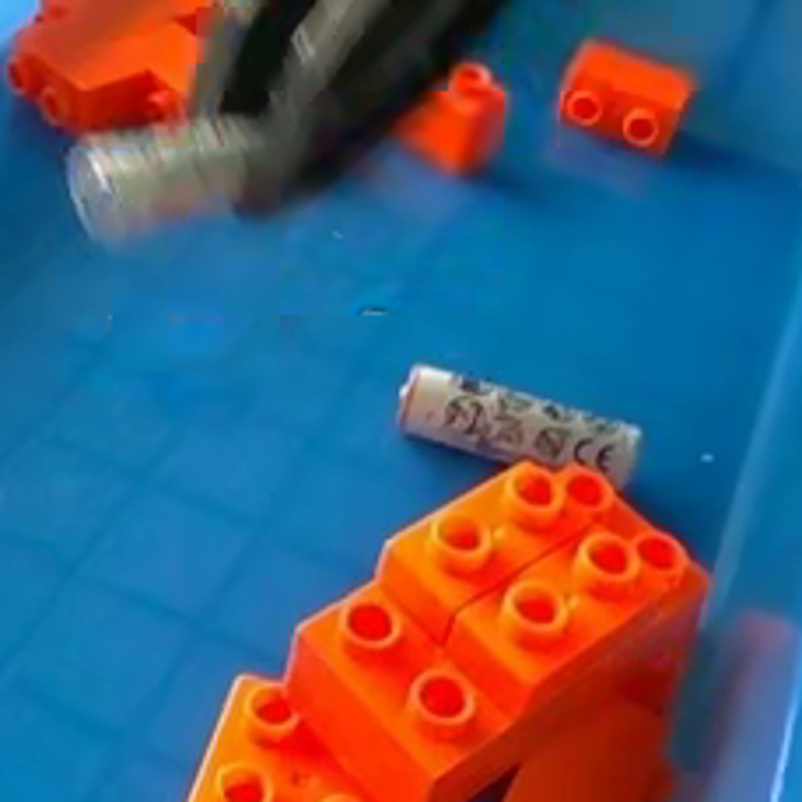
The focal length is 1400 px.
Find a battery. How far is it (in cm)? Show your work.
Position in the image: (457, 411)
Opposite edges: (400, 395), (636, 460)
Size in the image = √((636 − 400)² + (460 − 395)²) = 245 px
Real size ≈ 4.5 cm
Depth = focal length × real size ÷ size in the image = 1400 × 4.5 ÷ 245 = 25.7 cm
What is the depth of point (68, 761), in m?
0.209
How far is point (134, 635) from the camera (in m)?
0.226
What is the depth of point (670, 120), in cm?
34.0
